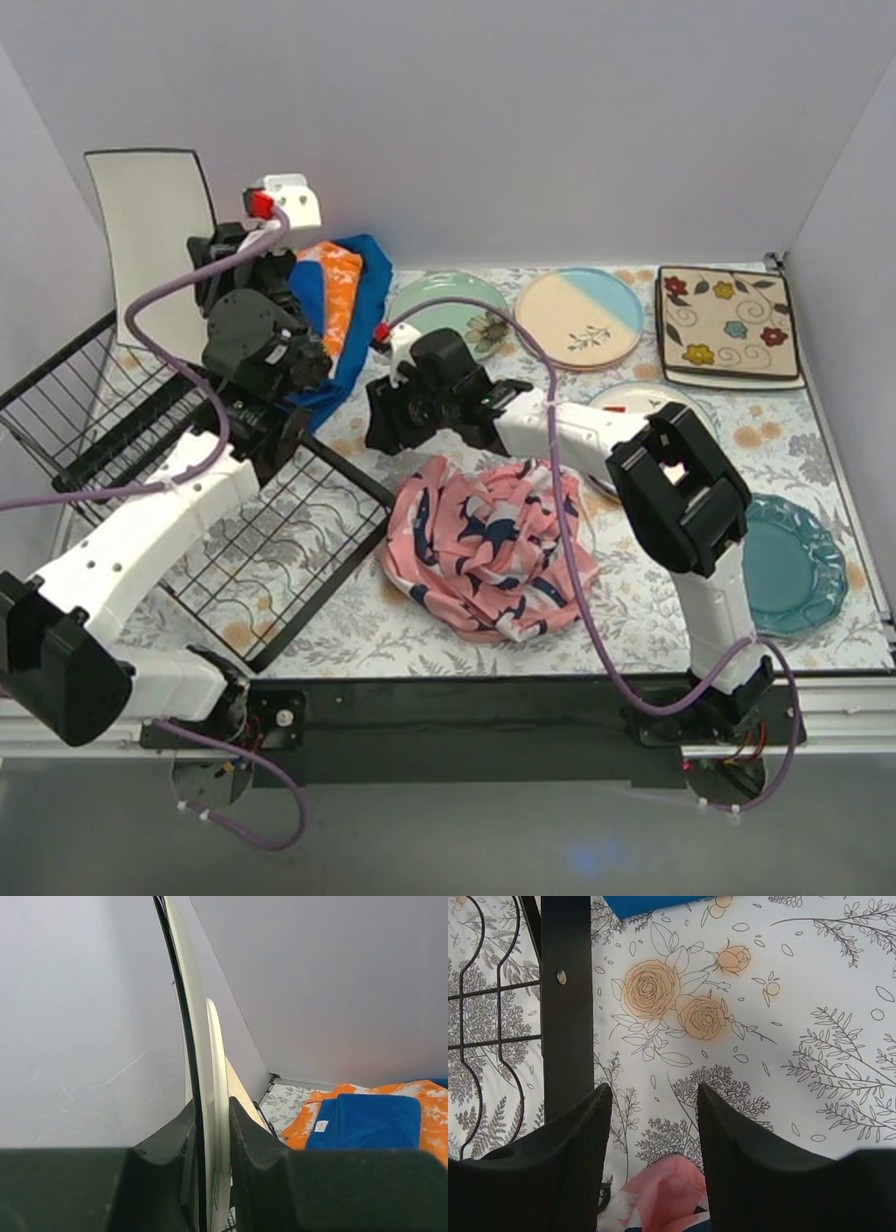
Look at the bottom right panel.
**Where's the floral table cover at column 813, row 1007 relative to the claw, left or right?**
Right

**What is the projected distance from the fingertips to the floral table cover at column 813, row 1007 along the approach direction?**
~5.8 centimetres

